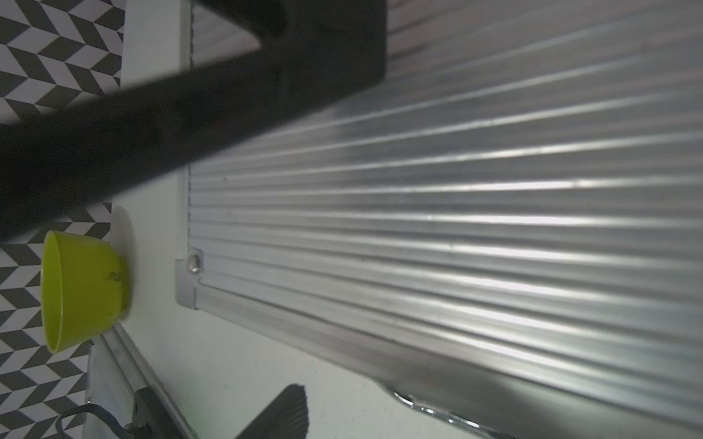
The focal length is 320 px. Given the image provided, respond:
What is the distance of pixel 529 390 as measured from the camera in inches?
2.38

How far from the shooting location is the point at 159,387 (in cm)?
33.5

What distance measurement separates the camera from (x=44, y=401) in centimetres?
52.8

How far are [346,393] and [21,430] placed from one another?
0.590 metres

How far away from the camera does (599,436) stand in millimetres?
53

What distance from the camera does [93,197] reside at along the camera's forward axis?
5.8 centimetres

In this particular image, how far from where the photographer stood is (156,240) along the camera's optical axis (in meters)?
0.355

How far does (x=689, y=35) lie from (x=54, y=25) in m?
0.614

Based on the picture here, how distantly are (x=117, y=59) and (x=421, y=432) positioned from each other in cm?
57.4

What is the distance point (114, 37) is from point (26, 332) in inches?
14.99

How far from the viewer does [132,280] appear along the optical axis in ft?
1.339

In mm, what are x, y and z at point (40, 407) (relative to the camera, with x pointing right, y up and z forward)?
(-423, -242, 526)

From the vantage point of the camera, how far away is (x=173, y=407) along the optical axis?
0.313 metres

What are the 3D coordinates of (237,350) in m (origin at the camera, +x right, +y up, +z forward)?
(-0.076, -0.084, 0.241)

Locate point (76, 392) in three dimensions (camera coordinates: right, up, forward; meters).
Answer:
(-0.394, -0.234, 0.545)

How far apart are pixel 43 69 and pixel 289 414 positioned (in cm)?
55.5

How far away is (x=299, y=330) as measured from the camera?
0.107 m
